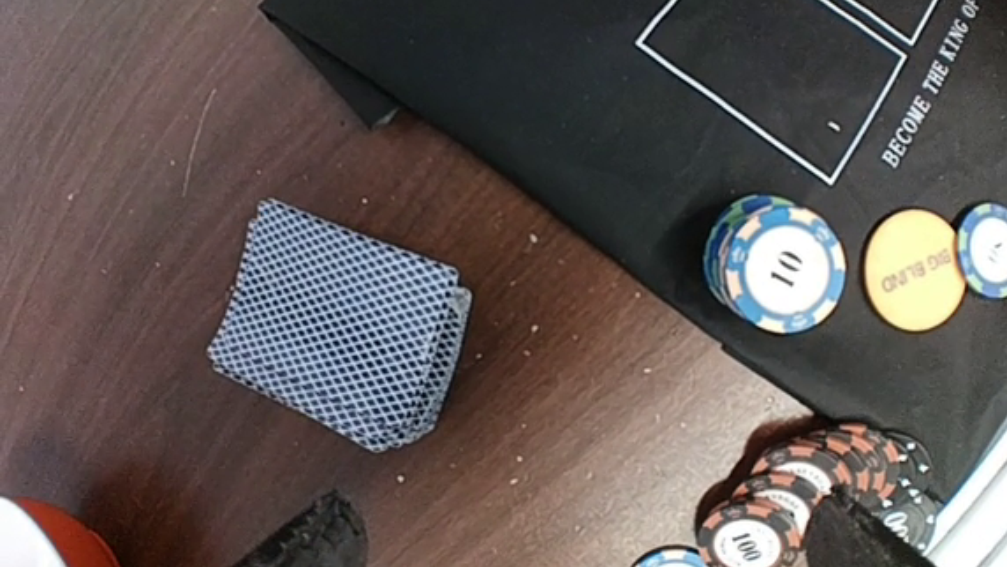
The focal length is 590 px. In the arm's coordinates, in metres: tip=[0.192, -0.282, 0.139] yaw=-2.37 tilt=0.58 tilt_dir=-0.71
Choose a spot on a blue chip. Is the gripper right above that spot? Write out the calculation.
Blue chip: pixel (995, 256)
Where the gripper would land: (611, 411)
Error right in the image ≈ 0.163 m
Error up in the image ≈ 0.055 m
Image right, in the arm's axes = (cos(yaw), sin(yaw)) = (cos(-2.37), sin(-2.37)) = (-0.717, -0.697)
Image up, in the arm's axes = (-sin(yaw), cos(yaw)) = (0.697, -0.717)
Move = error right × image right + error up × image up = 0.163 × (-0.717, -0.697) + 0.055 × (0.697, -0.717) = (-0.079, -0.153) m
Goal = tip + move = (0.192, -0.282) + (-0.079, -0.153) = (0.113, -0.435) m
Length of the move = √((-0.079)² + (-0.153)²) = 0.172 m
Lined up (within 0.02 m)? 0.172 ≥ 0.02, so no
